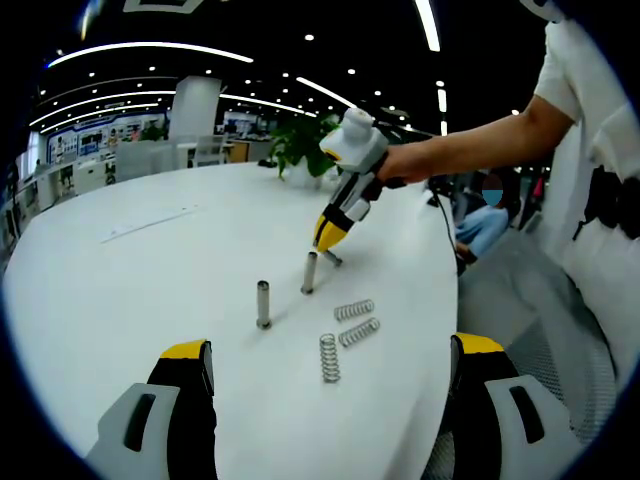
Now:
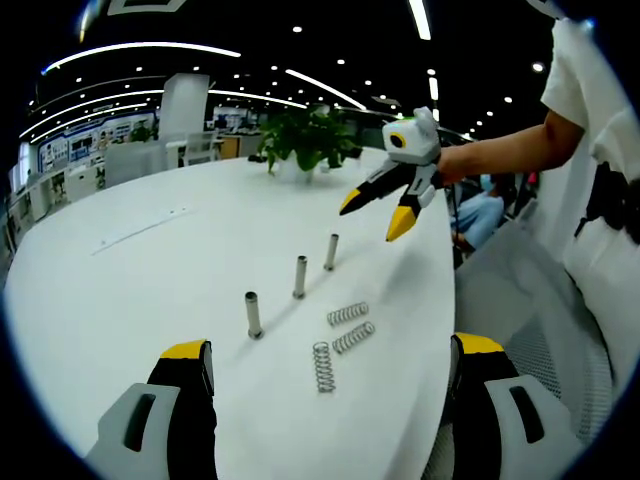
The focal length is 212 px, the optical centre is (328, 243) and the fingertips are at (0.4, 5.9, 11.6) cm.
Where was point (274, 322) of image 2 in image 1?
[282, 315]
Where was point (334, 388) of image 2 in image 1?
[339, 378]
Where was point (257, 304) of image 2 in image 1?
[268, 293]
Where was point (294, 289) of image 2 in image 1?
[303, 284]
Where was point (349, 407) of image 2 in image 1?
[354, 399]
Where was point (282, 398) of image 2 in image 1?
[288, 387]
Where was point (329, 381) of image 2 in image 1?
[335, 371]
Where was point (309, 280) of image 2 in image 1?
[317, 276]
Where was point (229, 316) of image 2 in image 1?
[238, 307]
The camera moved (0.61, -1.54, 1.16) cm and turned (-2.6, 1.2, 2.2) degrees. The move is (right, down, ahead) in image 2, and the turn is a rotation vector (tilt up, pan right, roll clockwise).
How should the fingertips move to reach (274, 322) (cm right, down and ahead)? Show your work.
Match in image 1: (282, 315)
Lens distortion: too large to triangulate
Depth by eye ≈ 22.6 cm
Right of the camera ≈ -6.2 cm
Down from the camera ≈ 9.1 cm
Offset = (right, down, depth) − fingertips = (-6.2, 9.1, 22.6) − (0.4, 5.9, 11.6) = (-6.6, 3.2, 11.0) cm
Between the fingers? no
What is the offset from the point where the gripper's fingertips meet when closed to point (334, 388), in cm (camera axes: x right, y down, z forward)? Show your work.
Match in image 1: (339, 378)
Lens distortion: too large to triangulate
Depth by eye ≈ 16.5 cm
Right of the camera ≈ 0.6 cm
Down from the camera ≈ 13.6 cm
Offset = (right, down, depth) − fingertips = (0.6, 13.6, 16.5) − (0.4, 5.9, 11.6) = (0.2, 7.7, 4.9) cm
Between the fingers? no
